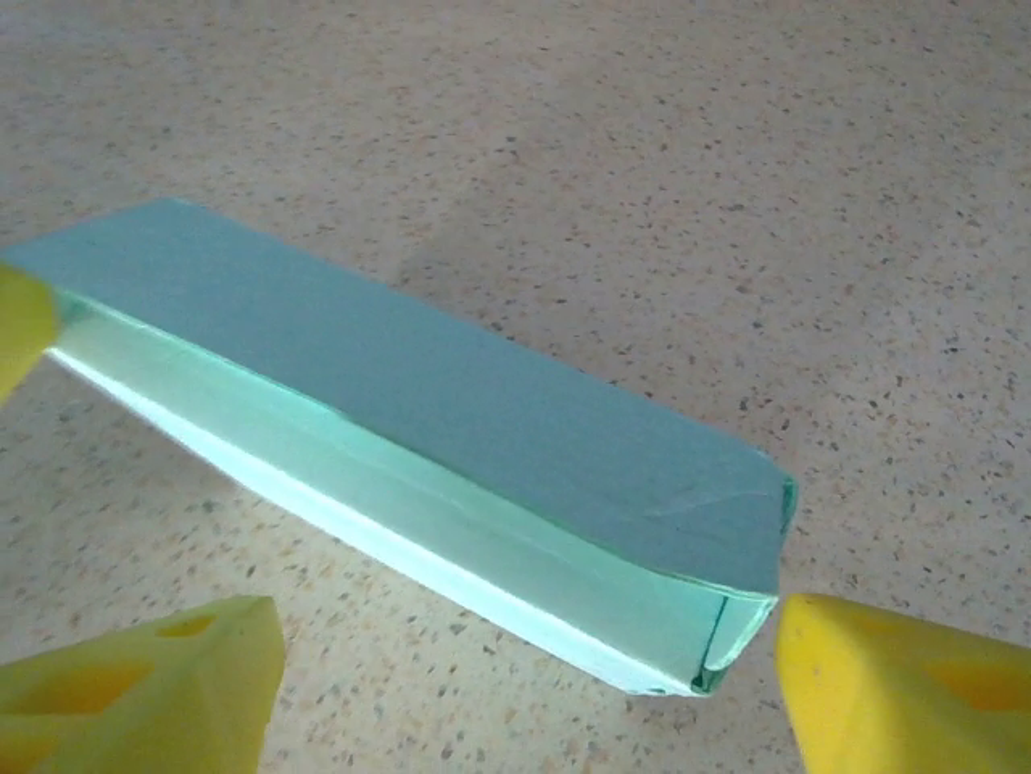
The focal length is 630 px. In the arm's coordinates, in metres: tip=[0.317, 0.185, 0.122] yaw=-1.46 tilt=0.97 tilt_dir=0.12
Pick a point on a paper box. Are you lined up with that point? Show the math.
Paper box: at (419, 403)
Spot straight below the gripper: (532, 689)
Error right in the image ≈ -0.019 m
Error up in the image ≈ 0.038 m
Image right, in the arm's axes = (cos(yaw), sin(yaw)) = (cos(-1.46), sin(-1.46)) = (0.111, -0.994)
Image up, in the arm's axes = (-sin(yaw), cos(yaw)) = (0.994, 0.111)
Move = error right * image right + error up * image up = -0.019 * (0.111, -0.994) + 0.038 * (0.994, 0.111) = (0.036, 0.023) m
Target = tip + move = (0.317, 0.185) + (0.036, 0.023) = (0.353, 0.208) m
Length of the move = sqrt(0.036^2 + 0.023^2) = 0.043 m
Lined up (within 0.02 m)? 0.043 >= 0.02, so no
